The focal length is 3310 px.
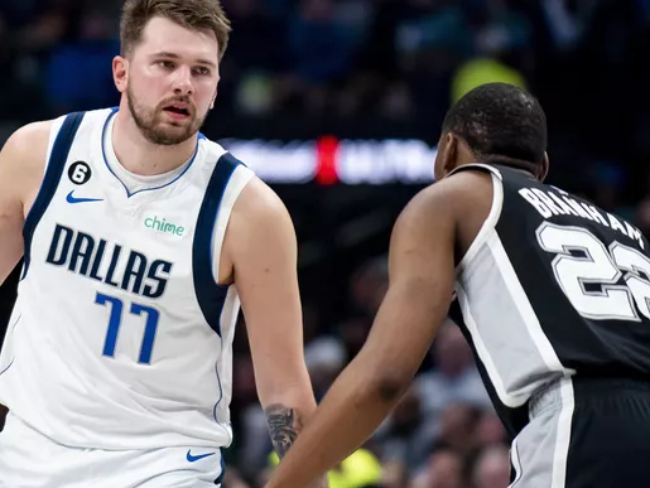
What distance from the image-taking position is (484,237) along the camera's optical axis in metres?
8.90

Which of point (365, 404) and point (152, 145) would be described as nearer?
point (365, 404)

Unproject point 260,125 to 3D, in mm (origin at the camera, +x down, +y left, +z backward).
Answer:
(-976, 529, -27214)

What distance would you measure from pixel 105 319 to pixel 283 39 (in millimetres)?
21307

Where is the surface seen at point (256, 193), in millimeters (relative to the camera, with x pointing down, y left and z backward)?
(-162, 219, -10642)

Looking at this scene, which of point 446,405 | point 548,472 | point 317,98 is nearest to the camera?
point 548,472

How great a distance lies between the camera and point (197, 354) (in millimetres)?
10498

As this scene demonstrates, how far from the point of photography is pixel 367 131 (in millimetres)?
27701

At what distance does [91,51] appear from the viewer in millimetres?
29568

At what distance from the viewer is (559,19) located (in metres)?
33.7

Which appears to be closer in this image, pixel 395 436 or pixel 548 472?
pixel 548 472

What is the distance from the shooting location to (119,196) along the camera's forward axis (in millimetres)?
10687

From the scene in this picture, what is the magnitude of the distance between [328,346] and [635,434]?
19027 mm

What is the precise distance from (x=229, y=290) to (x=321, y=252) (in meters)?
18.9

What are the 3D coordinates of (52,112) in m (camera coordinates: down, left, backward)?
(-1.05, 2.17, -26.37)

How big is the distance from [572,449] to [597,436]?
0.07 metres

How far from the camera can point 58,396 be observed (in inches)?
408

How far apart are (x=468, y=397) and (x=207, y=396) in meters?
15.0

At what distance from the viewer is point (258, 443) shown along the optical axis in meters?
25.9

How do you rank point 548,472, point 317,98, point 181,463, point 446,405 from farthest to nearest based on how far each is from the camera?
point 317,98 → point 446,405 → point 181,463 → point 548,472

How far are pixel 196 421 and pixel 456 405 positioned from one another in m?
13.0

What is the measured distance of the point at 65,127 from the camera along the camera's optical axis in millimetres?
10999

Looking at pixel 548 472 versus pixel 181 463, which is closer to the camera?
pixel 548 472
